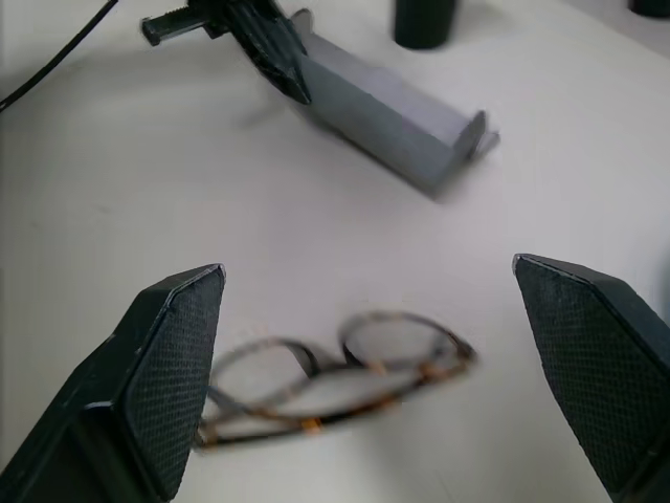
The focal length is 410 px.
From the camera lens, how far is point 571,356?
7.9cm

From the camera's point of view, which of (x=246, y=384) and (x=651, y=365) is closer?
(x=651, y=365)

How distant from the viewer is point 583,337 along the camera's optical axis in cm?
7.5

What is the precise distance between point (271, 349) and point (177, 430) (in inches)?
5.05

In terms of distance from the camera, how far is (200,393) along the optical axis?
8.3 cm

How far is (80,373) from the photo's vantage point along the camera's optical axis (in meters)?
0.06

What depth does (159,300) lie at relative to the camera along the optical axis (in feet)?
0.24

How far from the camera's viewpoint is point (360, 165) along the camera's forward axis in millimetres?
280

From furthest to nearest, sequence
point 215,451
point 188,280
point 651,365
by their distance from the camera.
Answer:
point 215,451, point 188,280, point 651,365

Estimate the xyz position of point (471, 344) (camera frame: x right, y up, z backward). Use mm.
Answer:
(66, -44, -193)

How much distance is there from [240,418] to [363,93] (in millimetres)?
189

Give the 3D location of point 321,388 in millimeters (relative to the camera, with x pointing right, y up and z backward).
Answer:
(-4, -62, -186)

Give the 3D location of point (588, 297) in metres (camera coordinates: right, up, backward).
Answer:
(0.046, -0.008, -0.074)

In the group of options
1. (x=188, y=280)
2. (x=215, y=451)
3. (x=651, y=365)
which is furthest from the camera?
(x=215, y=451)

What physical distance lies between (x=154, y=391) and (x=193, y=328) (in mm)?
18

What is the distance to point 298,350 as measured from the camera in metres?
0.20

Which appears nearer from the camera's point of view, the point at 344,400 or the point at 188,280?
the point at 188,280

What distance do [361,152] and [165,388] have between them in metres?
0.24

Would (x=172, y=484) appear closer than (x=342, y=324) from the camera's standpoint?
Yes

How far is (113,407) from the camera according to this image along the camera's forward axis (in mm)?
55

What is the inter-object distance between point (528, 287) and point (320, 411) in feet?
0.37

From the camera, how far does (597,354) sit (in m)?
0.07

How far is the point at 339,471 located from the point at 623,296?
0.13 meters
